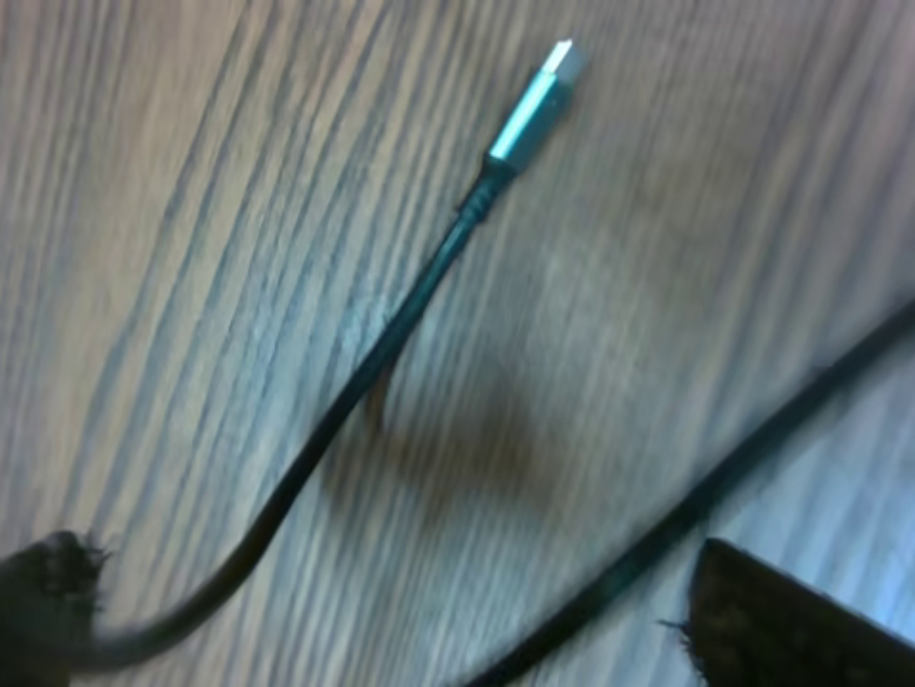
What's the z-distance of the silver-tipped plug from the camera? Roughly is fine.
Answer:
14 centimeters
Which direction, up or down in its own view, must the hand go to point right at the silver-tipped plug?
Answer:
up
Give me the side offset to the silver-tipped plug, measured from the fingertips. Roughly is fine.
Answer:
3 centimeters to the right
